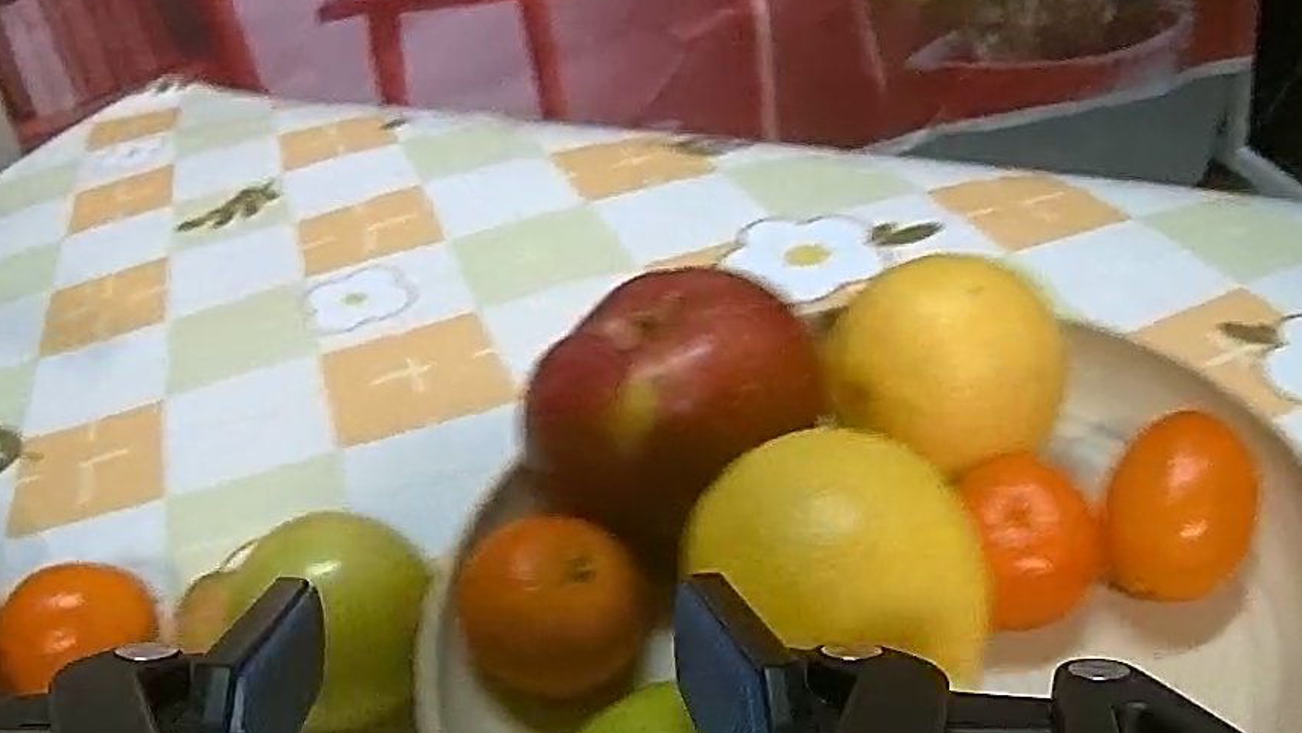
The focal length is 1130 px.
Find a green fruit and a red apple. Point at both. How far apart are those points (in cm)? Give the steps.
Green fruit: pixel (367, 577), depth ≈ 22.3 cm
Red apple: pixel (686, 365), depth ≈ 22.5 cm
Offset in the image plane ≈ 7.7 cm
Depth offset = 22.5 - 22.3 = 0.2 cm
Distance = √(offset in the image plane² + depth offset²) = √(7.7² + 0.2²) = 7.7 cm
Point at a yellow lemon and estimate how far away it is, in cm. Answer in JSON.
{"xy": [837, 530], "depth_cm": 18.3}
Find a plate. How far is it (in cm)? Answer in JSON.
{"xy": [1275, 653], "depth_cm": 18.2}
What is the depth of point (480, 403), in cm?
33.2
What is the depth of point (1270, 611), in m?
0.190
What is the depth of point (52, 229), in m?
0.514
